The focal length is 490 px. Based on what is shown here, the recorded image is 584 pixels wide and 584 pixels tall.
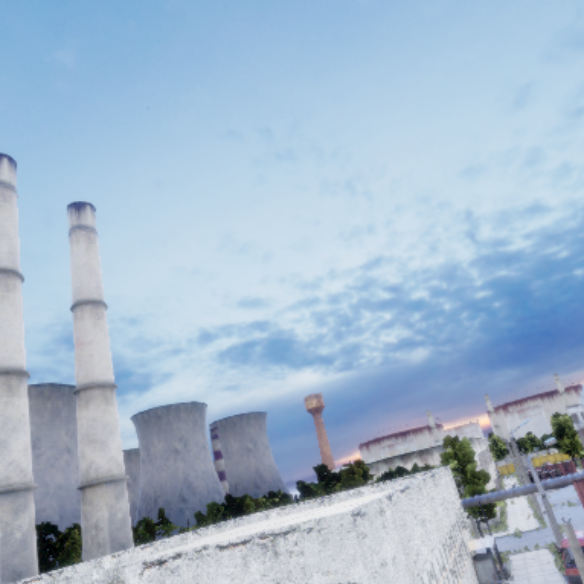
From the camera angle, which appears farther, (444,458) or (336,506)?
(444,458)

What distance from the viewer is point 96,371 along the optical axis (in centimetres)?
3358

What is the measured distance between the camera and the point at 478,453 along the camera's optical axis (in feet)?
187

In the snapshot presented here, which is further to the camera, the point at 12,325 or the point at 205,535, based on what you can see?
the point at 205,535

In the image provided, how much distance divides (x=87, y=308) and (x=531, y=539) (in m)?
42.4

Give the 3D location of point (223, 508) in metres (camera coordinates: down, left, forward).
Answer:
(22.62, 6.95, 50.17)

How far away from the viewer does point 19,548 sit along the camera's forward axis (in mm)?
23921

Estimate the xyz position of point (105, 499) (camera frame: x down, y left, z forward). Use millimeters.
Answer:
(12866, 11315, 30221)

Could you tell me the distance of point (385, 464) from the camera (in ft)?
191

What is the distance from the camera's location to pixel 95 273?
1453 inches

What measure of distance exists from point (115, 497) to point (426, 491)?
63.5ft

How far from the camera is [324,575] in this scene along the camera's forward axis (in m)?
11.7

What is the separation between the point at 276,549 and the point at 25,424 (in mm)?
20102

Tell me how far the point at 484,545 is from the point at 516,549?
14345mm

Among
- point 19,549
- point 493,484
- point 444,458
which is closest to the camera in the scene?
point 19,549

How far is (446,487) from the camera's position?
2936cm

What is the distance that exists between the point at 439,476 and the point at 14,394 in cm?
2446

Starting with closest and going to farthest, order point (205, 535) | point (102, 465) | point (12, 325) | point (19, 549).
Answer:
point (19, 549), point (12, 325), point (102, 465), point (205, 535)

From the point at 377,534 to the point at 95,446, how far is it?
2366 cm

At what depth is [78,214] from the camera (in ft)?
126

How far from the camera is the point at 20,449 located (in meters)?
26.0

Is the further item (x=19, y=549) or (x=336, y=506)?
(x=336, y=506)

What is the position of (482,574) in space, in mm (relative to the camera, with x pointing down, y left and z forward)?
(17430, -11752, 28661)
